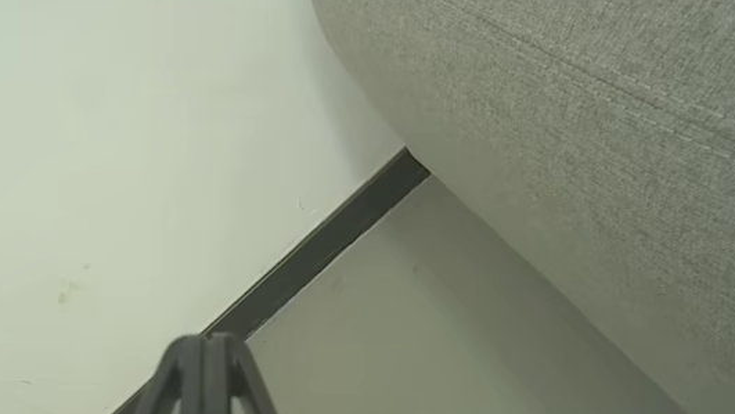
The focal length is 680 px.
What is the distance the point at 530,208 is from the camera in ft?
1.114

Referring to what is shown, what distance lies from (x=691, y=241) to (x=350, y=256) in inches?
21.36

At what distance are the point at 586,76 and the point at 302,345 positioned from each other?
520 millimetres

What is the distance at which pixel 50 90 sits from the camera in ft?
1.878

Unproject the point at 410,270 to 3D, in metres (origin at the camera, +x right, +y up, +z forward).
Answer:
(0.043, -0.063, 0.697)

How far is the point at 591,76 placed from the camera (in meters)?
0.253

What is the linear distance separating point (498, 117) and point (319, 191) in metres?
0.430

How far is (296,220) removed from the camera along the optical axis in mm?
735

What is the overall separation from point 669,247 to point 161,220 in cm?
52.9

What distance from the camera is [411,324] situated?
65.6cm

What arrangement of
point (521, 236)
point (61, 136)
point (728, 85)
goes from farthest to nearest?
point (61, 136)
point (521, 236)
point (728, 85)

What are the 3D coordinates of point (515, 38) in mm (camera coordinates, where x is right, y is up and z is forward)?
(55, 62, 288)

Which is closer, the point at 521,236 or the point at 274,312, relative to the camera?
the point at 521,236

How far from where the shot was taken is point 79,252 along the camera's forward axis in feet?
2.147

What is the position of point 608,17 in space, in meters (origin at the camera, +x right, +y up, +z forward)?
(0.076, 0.060, 0.251)

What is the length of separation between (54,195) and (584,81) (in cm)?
51.2

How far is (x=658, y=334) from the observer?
11.52 inches

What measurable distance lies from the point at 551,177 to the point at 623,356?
0.292 meters

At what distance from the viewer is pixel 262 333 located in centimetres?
76.7

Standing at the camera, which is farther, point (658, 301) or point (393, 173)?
point (393, 173)

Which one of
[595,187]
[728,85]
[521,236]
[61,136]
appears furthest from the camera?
[61,136]

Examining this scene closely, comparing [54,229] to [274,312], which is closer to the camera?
[54,229]

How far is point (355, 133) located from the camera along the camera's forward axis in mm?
709
